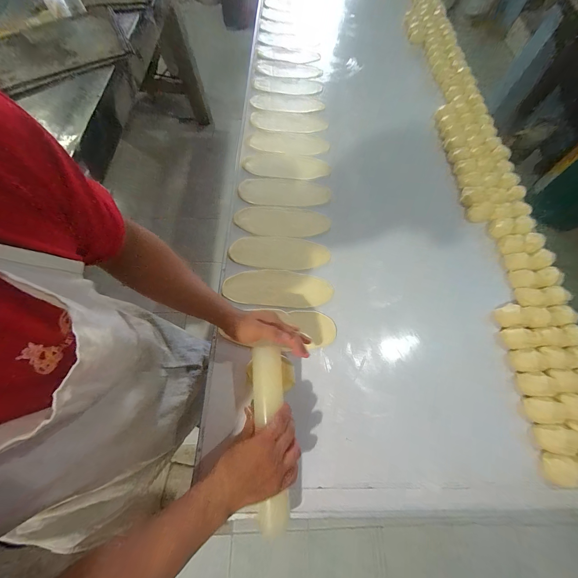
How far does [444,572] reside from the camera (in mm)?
1129

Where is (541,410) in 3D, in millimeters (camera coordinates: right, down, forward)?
(477, 229, 484)

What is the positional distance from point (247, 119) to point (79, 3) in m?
0.936

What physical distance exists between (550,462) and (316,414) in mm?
421

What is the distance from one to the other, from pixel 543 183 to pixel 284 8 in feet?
5.701

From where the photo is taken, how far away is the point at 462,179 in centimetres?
72.5

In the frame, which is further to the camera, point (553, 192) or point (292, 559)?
point (553, 192)

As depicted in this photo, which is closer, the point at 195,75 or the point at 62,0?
the point at 62,0

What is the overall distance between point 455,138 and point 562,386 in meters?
0.694

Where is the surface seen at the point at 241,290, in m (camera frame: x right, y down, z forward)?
(-0.105, 0.004, 0.565)

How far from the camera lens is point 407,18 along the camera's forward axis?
1.068 meters

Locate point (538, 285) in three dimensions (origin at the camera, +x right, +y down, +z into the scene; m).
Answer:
(0.568, -0.008, 0.584)

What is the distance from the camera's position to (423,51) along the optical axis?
101.3cm

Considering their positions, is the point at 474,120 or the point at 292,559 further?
the point at 292,559

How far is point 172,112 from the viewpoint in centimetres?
199.5

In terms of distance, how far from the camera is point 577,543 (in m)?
1.162

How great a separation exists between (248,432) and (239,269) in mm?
328

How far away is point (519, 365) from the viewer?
52.7 centimetres

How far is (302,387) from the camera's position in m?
0.493

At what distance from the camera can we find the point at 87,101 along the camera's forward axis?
2.922 feet

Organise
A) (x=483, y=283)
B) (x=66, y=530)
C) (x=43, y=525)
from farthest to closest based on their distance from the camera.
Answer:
(x=483, y=283), (x=66, y=530), (x=43, y=525)

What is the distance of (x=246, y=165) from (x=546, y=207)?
1.730 metres

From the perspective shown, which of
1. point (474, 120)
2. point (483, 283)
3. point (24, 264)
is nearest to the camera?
point (24, 264)
